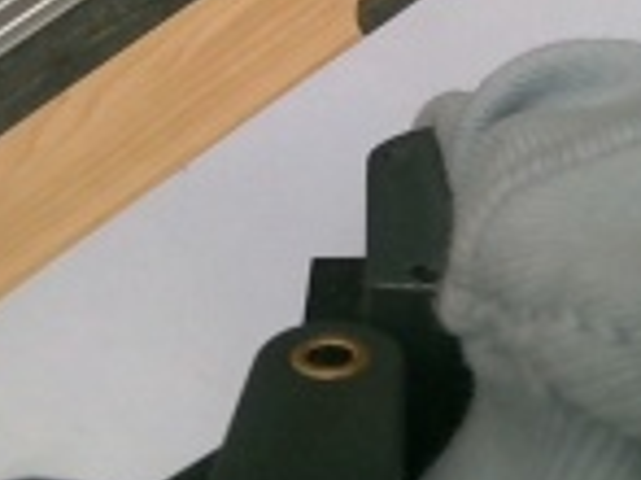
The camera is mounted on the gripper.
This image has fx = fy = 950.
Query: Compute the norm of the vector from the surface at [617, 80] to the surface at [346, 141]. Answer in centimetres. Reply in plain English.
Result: Looks like 39.2 cm.
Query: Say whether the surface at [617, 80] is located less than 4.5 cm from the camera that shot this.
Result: nope
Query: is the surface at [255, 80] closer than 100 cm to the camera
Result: yep
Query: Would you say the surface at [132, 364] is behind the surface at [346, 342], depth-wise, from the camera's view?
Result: yep
